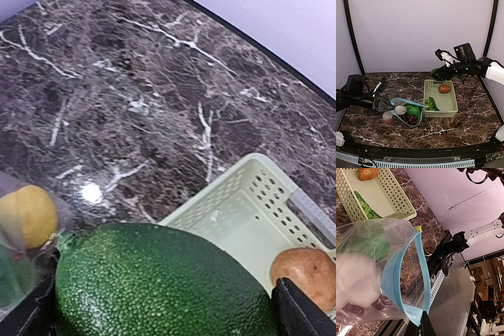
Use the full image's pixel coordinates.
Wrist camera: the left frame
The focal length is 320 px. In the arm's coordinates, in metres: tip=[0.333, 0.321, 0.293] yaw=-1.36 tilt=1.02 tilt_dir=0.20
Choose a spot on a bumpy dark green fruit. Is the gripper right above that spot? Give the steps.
Bumpy dark green fruit: at (168, 283)
Going straight down, the gripper lands at: (169, 297)
Gap right in the image ~ -0.001 m
Gap up in the image ~ 0.001 m
Image right, in the arm's axes = (cos(yaw), sin(yaw)) = (cos(-1.36), sin(-1.36)) = (0.209, -0.978)
Image up, in the arm's axes = (-sin(yaw), cos(yaw)) = (0.978, 0.209)
Move = gap right * image right + gap up * image up = -0.001 * (0.209, -0.978) + 0.001 * (0.978, 0.209) = (0.001, 0.001) m
Goal = tip + move = (0.333, 0.321) + (0.001, 0.001) = (0.334, 0.322) m
Length of the move = sqrt(0.001**2 + 0.001**2) = 0.001 m
Lined up (within 0.02 m)? 0.001 < 0.02, so yes
